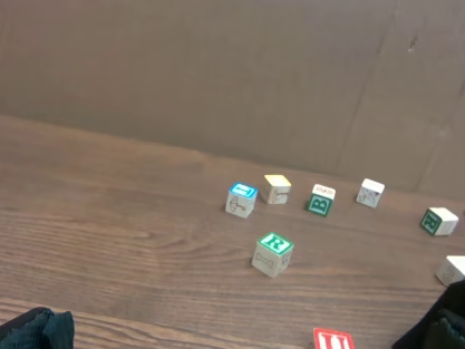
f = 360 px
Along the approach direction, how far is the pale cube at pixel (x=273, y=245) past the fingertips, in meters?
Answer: About 0.242 m.
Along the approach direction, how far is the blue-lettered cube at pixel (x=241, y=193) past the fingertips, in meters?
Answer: About 0.338 m.
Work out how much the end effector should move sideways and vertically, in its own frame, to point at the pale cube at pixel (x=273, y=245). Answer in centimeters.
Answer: In gripper coordinates, pointing the fingers straight at the pale cube at pixel (x=273, y=245) calls for a shift of 4.1 cm right and 13.0 cm down.
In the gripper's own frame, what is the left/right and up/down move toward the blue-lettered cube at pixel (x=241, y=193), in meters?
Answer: The sideways and vertical offset from the gripper's axis to the blue-lettered cube at pixel (x=241, y=193) is 0.009 m right and 0.116 m down.
